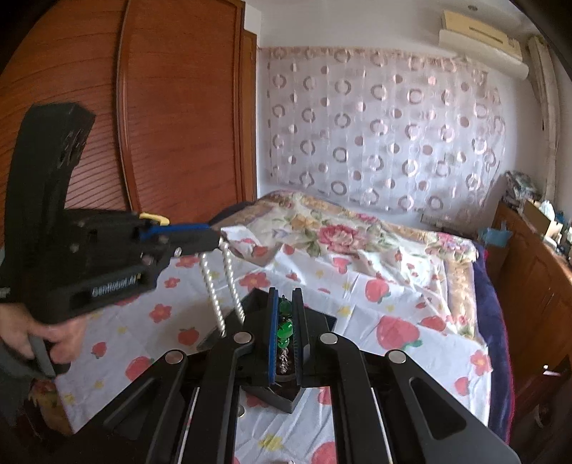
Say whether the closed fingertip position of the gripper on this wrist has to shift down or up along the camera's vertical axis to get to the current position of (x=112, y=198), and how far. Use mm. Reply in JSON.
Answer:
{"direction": "up", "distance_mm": 202}

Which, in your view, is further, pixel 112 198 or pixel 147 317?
pixel 112 198

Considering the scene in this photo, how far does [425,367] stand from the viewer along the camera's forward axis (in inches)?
9.14

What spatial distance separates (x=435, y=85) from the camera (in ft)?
3.681

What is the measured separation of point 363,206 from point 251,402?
1984mm

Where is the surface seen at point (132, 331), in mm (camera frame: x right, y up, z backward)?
(-256, -152, -280)

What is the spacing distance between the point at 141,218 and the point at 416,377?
0.208 m

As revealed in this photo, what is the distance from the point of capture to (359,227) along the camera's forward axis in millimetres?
1176

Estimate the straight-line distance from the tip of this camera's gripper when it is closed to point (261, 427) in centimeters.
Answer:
18.7

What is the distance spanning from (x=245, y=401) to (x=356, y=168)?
76.73 inches

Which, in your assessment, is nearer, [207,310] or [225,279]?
[207,310]

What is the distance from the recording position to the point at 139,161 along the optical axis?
2.300 feet

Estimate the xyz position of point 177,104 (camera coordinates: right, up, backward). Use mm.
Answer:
(-478, 605, -757)

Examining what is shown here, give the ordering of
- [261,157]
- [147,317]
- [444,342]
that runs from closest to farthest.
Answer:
[444,342], [147,317], [261,157]

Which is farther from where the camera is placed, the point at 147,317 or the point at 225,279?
the point at 225,279

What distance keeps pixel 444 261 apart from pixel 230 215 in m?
1.166

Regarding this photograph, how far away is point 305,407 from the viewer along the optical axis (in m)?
0.206

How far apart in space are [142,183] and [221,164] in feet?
1.635

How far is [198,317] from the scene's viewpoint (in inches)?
12.78

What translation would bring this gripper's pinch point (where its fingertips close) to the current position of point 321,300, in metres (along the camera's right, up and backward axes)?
(0.061, -0.065, -0.234)

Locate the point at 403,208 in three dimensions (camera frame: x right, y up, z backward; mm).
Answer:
(1073, 287, -1782)

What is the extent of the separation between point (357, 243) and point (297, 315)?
3.264ft

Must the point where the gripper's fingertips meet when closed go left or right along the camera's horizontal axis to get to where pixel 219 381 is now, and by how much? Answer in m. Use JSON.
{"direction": "left", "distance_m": 0.021}

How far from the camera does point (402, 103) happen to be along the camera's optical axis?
1.356 m

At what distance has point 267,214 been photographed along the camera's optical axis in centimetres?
119.5

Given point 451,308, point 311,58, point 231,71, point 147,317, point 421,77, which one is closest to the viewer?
point 147,317

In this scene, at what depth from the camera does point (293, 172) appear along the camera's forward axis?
2.141m
